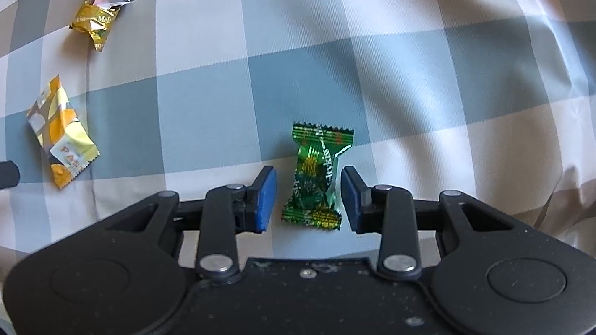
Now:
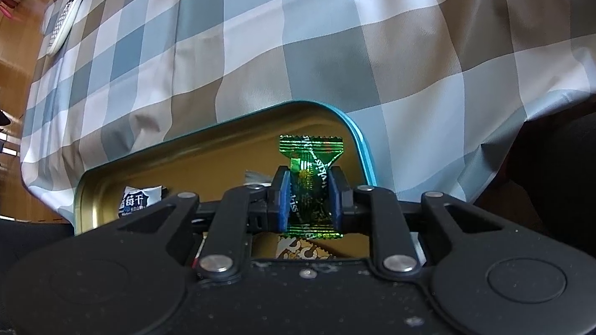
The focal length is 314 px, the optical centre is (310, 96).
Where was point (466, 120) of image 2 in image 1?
hidden
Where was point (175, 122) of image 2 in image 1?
hidden
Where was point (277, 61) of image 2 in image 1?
hidden
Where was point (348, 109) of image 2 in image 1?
hidden
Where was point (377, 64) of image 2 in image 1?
hidden
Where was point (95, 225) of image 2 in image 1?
out of view
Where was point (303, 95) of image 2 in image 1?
hidden
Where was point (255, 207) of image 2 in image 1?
on the gripper
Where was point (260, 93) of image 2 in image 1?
hidden
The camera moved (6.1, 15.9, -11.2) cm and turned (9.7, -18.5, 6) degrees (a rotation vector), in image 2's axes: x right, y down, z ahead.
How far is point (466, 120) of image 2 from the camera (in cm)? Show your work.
Same point in image 1: hidden, so can't triangulate
Depth ≈ 19.3 cm
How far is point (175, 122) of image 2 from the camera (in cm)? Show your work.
Same point in image 1: hidden, so can't triangulate
Depth ≈ 27.3 cm
